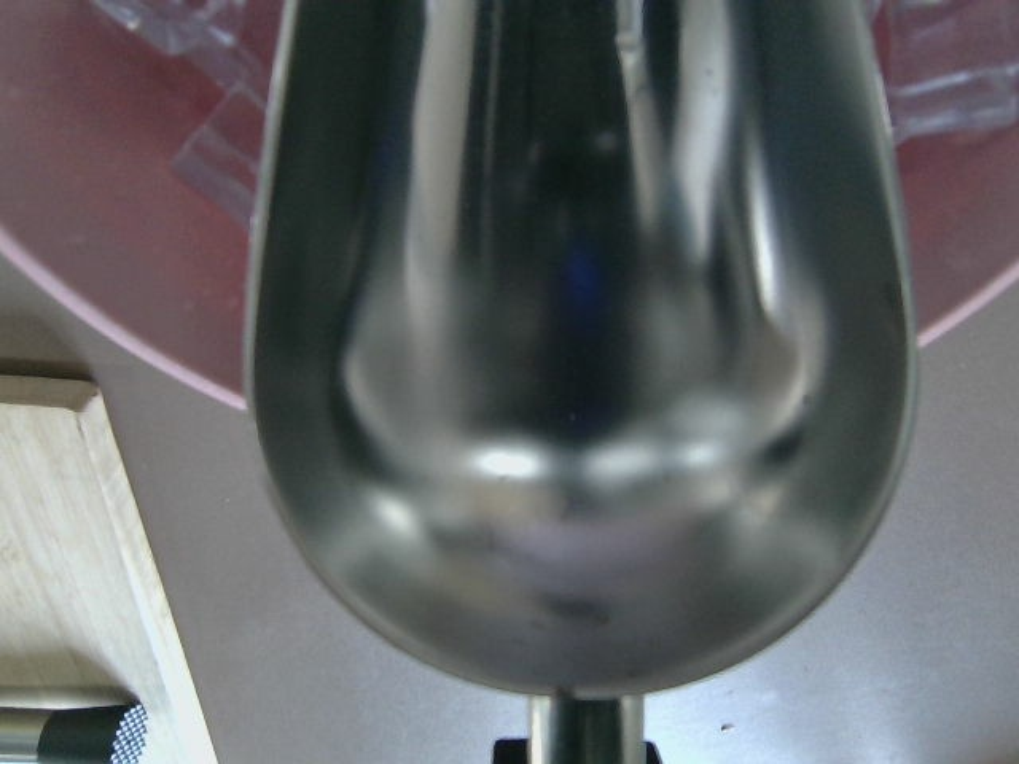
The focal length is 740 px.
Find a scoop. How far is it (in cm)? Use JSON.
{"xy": [581, 365], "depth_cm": 9.5}
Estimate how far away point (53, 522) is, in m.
0.27
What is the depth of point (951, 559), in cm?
31.2
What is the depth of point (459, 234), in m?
0.10
